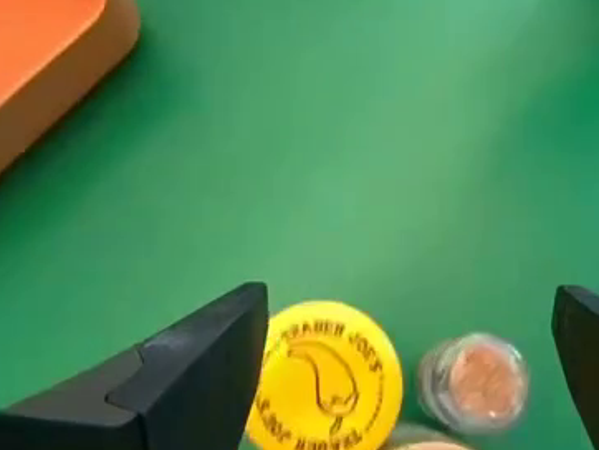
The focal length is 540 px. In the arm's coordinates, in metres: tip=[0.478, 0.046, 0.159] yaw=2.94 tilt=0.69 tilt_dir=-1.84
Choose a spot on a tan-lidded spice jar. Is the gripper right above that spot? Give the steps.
Tan-lidded spice jar: pixel (472, 379)
Spot straight below the gripper: (370, 343)
Gap right in the picture ≈ 0.045 m
Gap up in the picture ≈ -0.008 m
Picture right, in the arm's axes = (cos(yaw), sin(yaw)) = (cos(2.94), sin(2.94)) = (-0.980, 0.200)
Picture up, in the arm's axes = (-sin(yaw), cos(yaw)) = (-0.200, -0.980)
Move = gap right · picture right + gap up · picture up = 0.045 · (-0.980, 0.200) + (-0.008) · (-0.200, -0.980) = (-0.043, 0.017) m
New position = tip + move = (0.478, 0.046) + (-0.043, 0.017) = (0.435, 0.063) m
Distance to move = √((-0.043)² + 0.017²) = 0.046 m
Lined up (within 0.02 m)? 0.046 ≥ 0.02, so no
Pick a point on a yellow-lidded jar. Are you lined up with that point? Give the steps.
Yellow-lidded jar: pixel (326, 409)
Spot straight below the gripper: (370, 343)
Gap right in the picture ≈ -0.014 m
Gap up in the picture ≈ -0.018 m
Picture right, in the arm's axes = (cos(yaw), sin(yaw)) = (cos(2.94), sin(2.94)) = (-0.980, 0.200)
Picture up, in the arm's axes = (-sin(yaw), cos(yaw)) = (-0.200, -0.980)
Move = gap right · picture right + gap up · picture up = -0.014 · (-0.980, 0.200) + (-0.018) · (-0.200, -0.980) = (0.017, 0.015) m
New position = tip + move = (0.478, 0.046) + (0.017, 0.015) = (0.495, 0.061) m
Distance to move = √(0.017² + 0.015²) = 0.023 m
Lined up (within 0.02 m)? 0.023 ≥ 0.02, so no
